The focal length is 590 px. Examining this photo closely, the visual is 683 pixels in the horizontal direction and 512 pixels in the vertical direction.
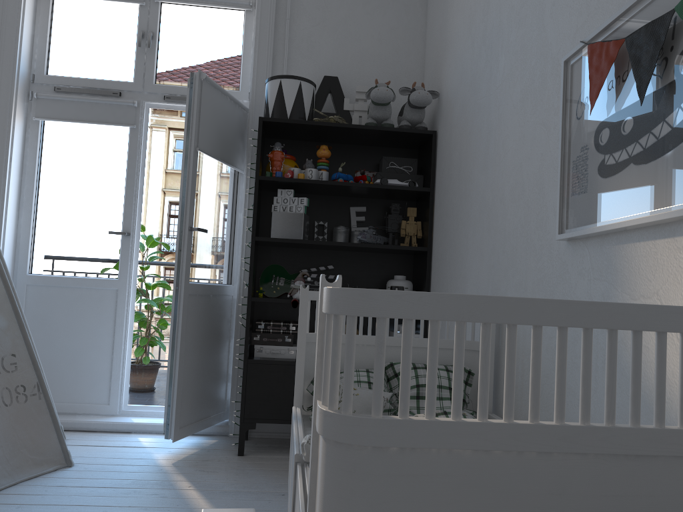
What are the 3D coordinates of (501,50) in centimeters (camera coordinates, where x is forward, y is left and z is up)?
(216, -58, 77)

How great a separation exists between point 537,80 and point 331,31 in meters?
1.92

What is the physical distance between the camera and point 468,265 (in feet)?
7.87

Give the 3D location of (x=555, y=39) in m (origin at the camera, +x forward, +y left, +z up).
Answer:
(1.70, -0.62, 0.64)

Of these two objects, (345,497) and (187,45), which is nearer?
(345,497)

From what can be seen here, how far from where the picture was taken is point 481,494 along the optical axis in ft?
2.22

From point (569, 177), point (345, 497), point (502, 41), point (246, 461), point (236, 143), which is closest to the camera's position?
point (345, 497)

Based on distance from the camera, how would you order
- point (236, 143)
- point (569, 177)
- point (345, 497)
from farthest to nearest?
point (236, 143) → point (569, 177) → point (345, 497)

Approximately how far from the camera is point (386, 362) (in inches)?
81.3

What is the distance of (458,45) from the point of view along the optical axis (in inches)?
108

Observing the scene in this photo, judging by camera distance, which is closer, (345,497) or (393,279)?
(345,497)

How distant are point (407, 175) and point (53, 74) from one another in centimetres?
212

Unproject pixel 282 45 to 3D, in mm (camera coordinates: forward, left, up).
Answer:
(3403, 340, 1243)

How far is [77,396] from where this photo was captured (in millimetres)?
3317

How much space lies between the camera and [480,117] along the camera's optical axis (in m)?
2.36

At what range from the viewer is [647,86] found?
1.17 meters

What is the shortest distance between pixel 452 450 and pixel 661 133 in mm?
822

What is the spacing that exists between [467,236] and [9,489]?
2036 mm

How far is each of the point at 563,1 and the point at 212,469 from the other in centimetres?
226

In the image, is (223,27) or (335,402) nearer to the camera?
(335,402)

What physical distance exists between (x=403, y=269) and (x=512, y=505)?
8.76 feet

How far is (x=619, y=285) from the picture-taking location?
4.26ft

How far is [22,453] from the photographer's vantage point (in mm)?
2415
